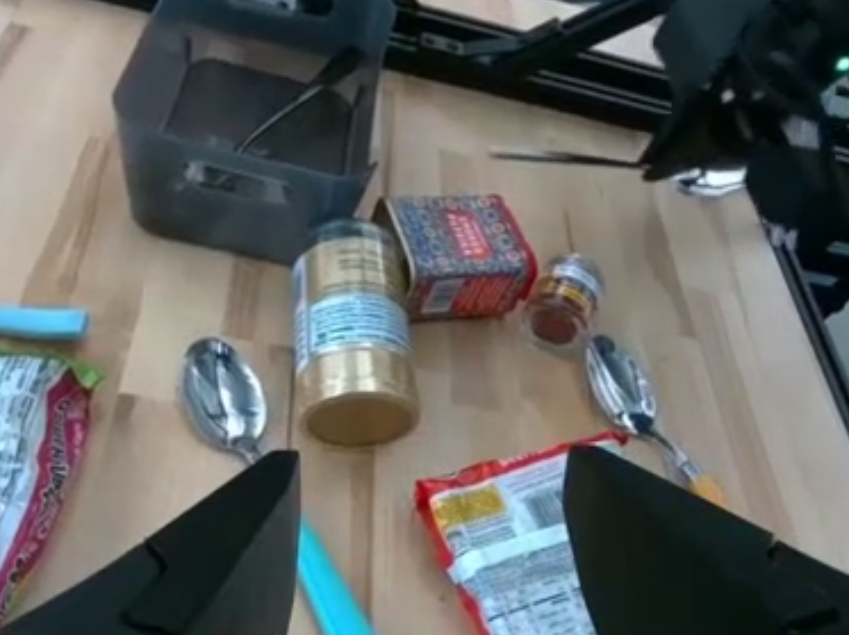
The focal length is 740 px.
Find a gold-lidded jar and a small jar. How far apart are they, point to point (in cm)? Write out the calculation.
Gold-lidded jar: at (349, 342), depth: about 34.8 cm
Small jar: at (561, 306), depth: about 43.5 cm
Offset in the image plane: about 12.4 cm
Depth offset = 43.5 - 34.8 = 8.7 cm
Straight-line distance = sqrt(offset in the image plane^2 + depth offset^2) = sqrt(12.4^2 + 8.7^2) = 15.1 cm
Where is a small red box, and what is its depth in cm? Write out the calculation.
Pixel: (470, 262)
Opposite edges: (453, 196), (458, 316)
Span in pixels = sqrt((458 - 453)^2 + (316 - 196)^2) = 120 px
Real span: about 7.2 cm
Distance = focal length * real span / span in pixels = 740 * 7.2 / 120 = 44.4 cm
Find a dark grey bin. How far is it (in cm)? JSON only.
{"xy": [258, 14], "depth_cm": 50.7}
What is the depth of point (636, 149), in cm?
61.0
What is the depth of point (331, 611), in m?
0.320
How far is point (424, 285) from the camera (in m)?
0.409
